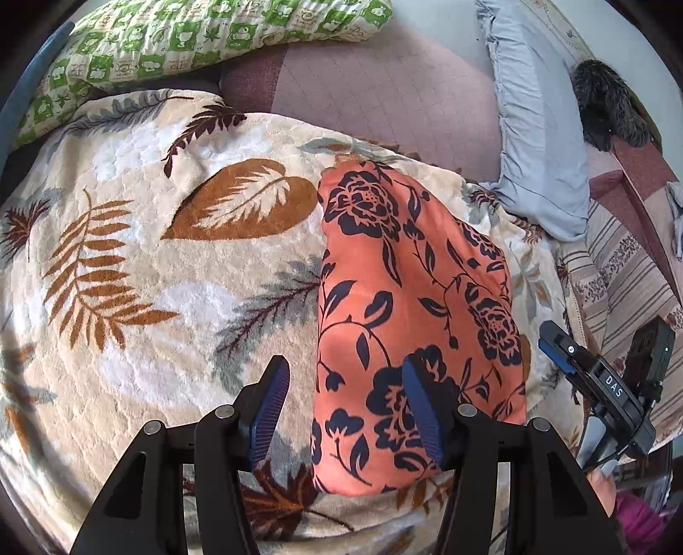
cream leaf-print blanket (x, y): (179, 299)
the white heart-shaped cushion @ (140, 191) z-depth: not in frame
farther one between the surface at (293, 479) and the pale blue pillow: the pale blue pillow
distance camera to the surface at (538, 385): 29.8 cm
